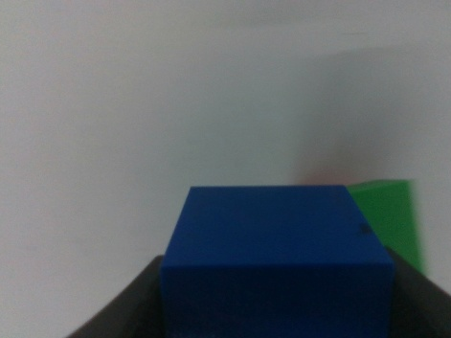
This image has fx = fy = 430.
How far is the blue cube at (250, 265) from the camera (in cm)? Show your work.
Actual size ≈ 5.5 cm
Edge pixels: (162, 265), (393, 265)
Size in the image = 393 − 162 = 231 px
Distance = focal length × actual size / size in the image = 430 × 5.5 / 231 = 10.2 cm
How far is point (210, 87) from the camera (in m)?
0.309
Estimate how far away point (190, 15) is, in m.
0.308
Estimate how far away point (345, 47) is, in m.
0.317
